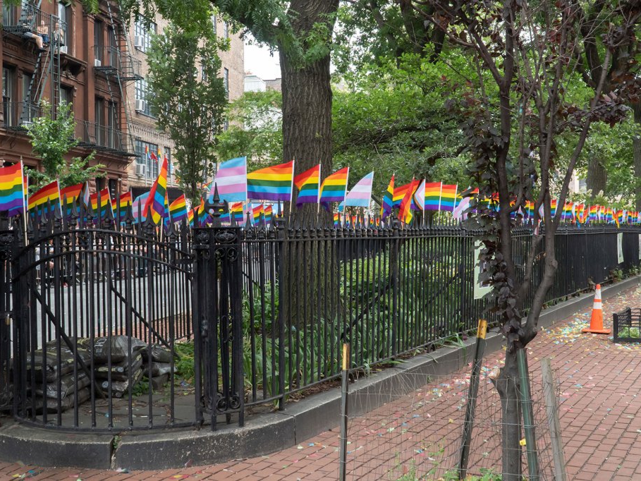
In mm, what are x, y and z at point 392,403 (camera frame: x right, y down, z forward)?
(519, 1177, 5290)

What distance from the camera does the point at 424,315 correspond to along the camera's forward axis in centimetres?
952

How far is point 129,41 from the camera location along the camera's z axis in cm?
3922

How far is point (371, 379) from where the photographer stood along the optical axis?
24.9ft

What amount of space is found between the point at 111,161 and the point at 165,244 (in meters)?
32.3

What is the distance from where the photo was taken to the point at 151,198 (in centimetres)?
805

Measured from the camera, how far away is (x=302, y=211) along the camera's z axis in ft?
31.2

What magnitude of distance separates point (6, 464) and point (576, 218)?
1961 cm

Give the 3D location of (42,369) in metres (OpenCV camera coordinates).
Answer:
(-2.34, 1.08, 6.19)

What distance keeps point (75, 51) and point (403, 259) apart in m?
29.5

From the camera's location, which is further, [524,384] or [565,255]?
[565,255]

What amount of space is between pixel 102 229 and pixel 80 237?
0.23 m

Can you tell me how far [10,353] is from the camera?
21.5 feet

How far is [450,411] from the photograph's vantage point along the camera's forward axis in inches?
220

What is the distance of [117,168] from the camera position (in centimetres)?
3747

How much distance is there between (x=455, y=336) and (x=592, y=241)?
10.4 meters

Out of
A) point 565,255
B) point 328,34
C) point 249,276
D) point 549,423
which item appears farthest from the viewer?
point 565,255

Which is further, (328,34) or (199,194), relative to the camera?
(199,194)

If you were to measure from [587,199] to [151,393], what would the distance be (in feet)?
83.6

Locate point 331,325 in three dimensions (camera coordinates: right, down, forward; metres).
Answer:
(0.11, 0.86, 7.44)

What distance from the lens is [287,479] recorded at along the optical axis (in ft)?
17.6

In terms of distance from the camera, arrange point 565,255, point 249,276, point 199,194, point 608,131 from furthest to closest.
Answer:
1. point 199,194
2. point 608,131
3. point 565,255
4. point 249,276

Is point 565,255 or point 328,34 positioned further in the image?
point 565,255
